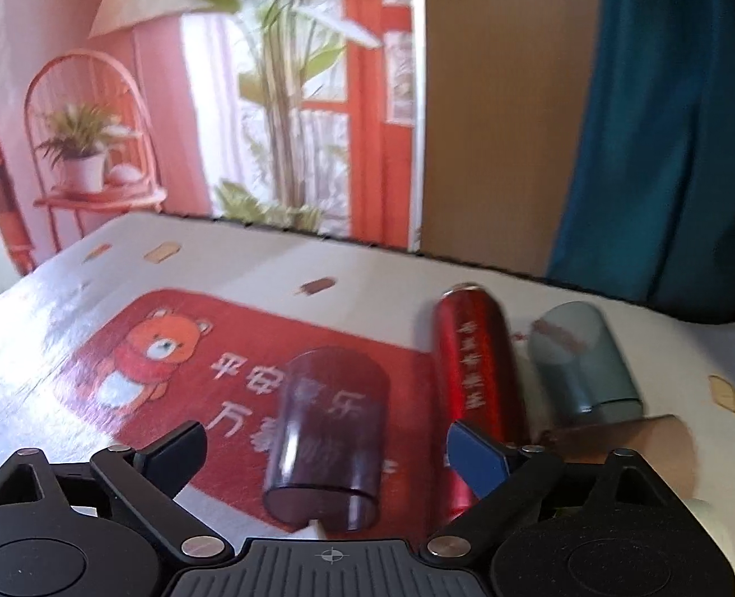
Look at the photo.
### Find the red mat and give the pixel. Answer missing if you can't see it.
[213, 360]

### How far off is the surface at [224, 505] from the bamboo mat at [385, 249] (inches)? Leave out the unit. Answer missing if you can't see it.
missing

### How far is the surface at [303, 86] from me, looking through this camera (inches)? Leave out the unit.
23.7

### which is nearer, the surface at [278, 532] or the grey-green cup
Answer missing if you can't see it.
surface at [278, 532]

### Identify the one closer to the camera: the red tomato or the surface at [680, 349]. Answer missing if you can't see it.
missing

